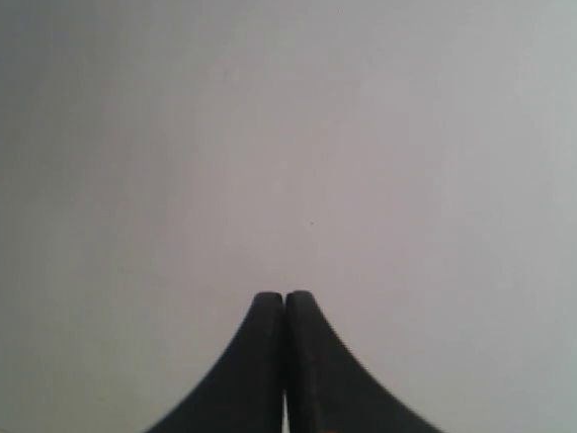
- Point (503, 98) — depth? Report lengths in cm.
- 73.6cm
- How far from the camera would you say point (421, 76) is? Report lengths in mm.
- 757mm
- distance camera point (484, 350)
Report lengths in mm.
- 776mm
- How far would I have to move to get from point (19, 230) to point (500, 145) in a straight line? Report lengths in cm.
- 85.8cm
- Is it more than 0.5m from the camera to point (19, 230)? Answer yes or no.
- yes
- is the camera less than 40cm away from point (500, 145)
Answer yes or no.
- no
